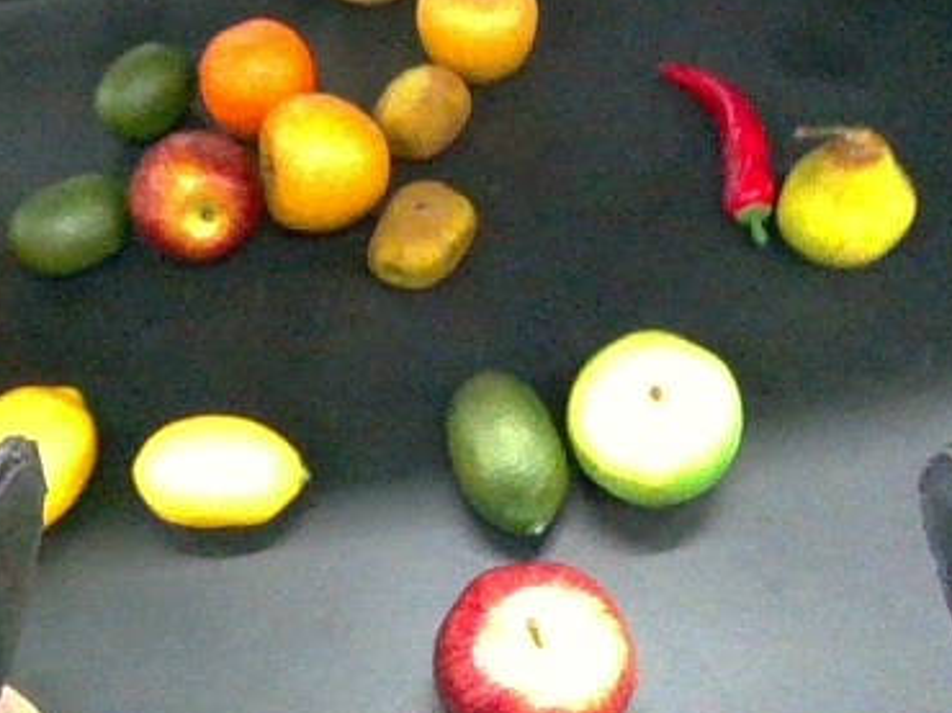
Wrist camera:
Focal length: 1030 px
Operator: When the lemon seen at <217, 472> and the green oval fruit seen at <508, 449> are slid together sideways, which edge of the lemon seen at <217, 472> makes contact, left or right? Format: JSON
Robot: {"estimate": "right"}
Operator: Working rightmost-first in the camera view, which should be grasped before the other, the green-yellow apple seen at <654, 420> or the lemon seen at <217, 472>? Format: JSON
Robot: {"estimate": "the green-yellow apple"}
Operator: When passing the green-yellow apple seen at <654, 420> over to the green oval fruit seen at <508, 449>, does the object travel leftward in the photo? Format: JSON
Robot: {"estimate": "yes"}
